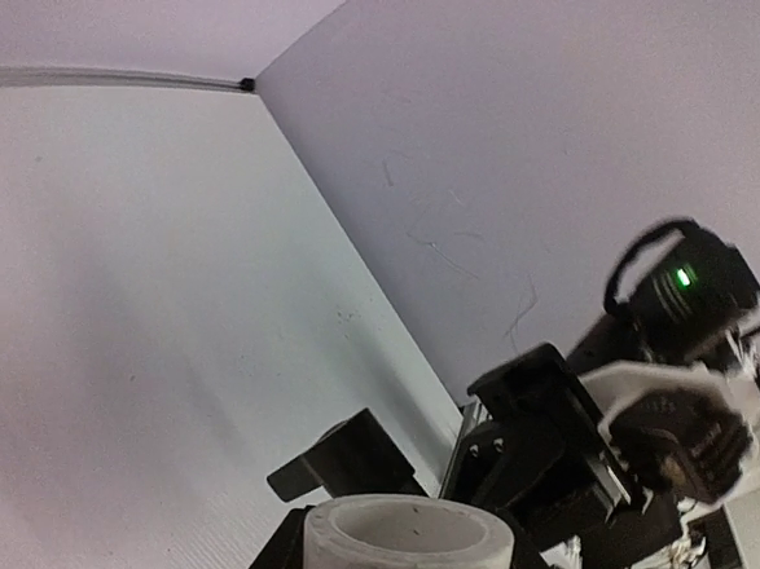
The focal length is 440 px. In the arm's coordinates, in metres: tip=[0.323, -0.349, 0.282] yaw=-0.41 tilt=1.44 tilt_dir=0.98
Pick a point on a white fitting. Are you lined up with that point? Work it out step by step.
White fitting: pixel (386, 556)
Where the gripper would land if it went straight down: (404, 525)
Error right in the image: about -0.023 m
Error up in the image: about -0.018 m
Image right, in the arm's axes = (cos(yaw), sin(yaw)) = (cos(-0.41), sin(-0.41)) = (0.917, -0.399)
Image up, in the arm's axes = (-sin(yaw), cos(yaw)) = (0.399, 0.917)
Move = error right * image right + error up * image up = -0.023 * (0.917, -0.399) + (-0.018) * (0.399, 0.917) = (-0.028, -0.007) m
Goal = tip + move = (0.323, -0.349) + (-0.028, -0.007) = (0.295, -0.356) m
Length of the move = sqrt((-0.028)^2 + (-0.007)^2) = 0.029 m
Lined up (within 0.02 m)? 0.029 >= 0.02, so no
